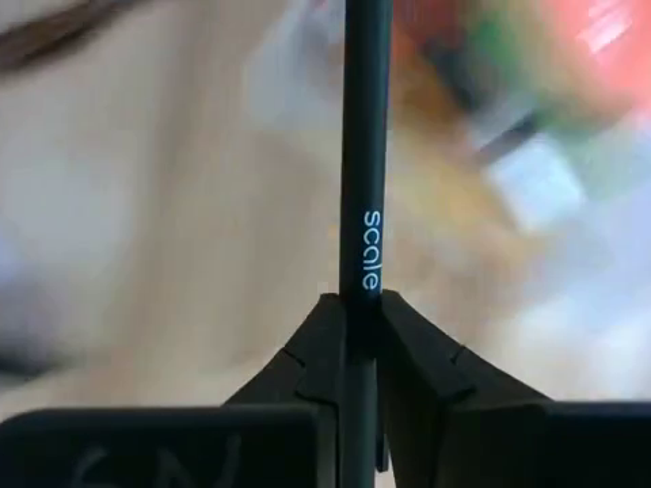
Q: depth of the spot at pixel x=122, y=302
A: Its depth is about 16.6 cm.
Q: Guess how far the black pen at x=360, y=161 is from the lens.
A: Looks like 10.1 cm.
Q: Is the spot at pixel x=586, y=305 out past 20 cm from the camera?
A: yes
Q: How far does the black pen at x=360, y=161 sit from the spot at pixel x=361, y=312?
A: That's roughly 3.4 cm.
